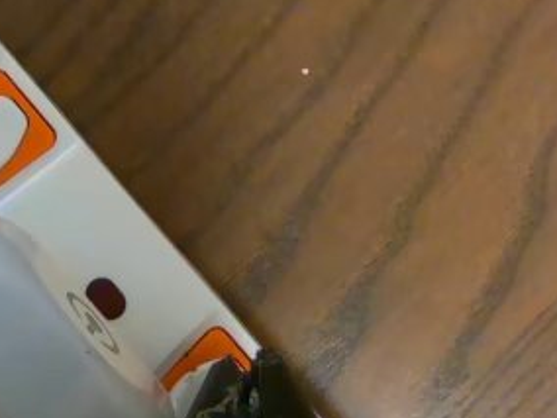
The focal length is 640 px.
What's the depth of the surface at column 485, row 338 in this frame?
13.5 cm
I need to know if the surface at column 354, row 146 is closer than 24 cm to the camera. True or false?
True
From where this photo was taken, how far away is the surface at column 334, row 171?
12.7 cm
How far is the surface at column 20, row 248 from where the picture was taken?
7.1 cm
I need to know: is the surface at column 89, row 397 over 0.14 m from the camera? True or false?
False
